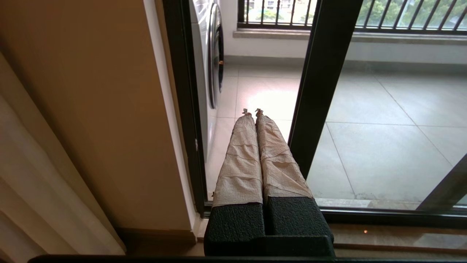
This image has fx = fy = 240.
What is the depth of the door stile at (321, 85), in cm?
57.3
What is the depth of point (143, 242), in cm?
96.2
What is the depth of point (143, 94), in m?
0.501
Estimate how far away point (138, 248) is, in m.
0.946
